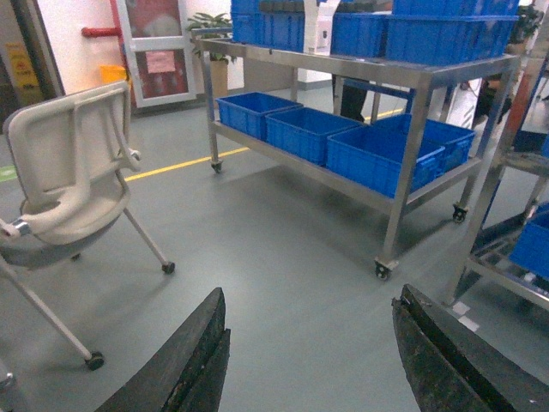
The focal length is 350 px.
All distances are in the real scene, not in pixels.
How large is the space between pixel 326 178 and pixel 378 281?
20.92 inches

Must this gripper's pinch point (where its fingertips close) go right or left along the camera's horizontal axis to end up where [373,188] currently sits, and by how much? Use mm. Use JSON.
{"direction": "right", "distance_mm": 380}

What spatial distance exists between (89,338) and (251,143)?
1272 mm

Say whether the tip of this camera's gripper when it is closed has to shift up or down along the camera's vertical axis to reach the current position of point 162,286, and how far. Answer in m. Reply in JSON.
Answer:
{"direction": "down", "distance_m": 0.289}

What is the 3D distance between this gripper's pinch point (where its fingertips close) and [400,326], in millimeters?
28

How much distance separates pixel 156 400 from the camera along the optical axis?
0.205 ft

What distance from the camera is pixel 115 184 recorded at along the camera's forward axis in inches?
48.70

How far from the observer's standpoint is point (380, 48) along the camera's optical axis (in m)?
1.540

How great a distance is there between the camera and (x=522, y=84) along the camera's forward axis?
3.209ft

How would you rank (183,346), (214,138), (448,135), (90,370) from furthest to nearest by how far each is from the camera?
(214,138) > (448,135) > (90,370) > (183,346)

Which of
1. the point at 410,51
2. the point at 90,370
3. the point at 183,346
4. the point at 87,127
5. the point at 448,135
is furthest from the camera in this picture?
the point at 448,135

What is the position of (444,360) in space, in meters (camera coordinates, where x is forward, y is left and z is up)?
(0.077, -0.036, -0.032)

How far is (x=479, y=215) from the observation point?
1.213 metres

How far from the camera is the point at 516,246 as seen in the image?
4.148ft

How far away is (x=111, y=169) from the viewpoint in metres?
1.112

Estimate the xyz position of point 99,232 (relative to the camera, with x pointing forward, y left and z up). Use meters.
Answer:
(1.182, 0.627, -0.056)

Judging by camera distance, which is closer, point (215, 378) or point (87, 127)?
point (215, 378)

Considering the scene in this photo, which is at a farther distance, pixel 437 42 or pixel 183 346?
pixel 437 42

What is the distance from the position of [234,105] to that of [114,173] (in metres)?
1.054

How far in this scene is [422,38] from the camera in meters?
1.377

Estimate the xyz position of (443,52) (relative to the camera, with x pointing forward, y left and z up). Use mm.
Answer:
(1338, -620, 633)

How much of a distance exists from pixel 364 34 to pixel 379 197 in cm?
73.0

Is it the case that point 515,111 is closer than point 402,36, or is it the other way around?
point 515,111

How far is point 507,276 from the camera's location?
3.995 feet

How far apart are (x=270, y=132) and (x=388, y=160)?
752mm

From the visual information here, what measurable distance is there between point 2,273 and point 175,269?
0.699 metres

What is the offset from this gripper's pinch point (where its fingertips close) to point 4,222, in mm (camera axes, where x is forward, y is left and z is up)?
(829, 759, 4)
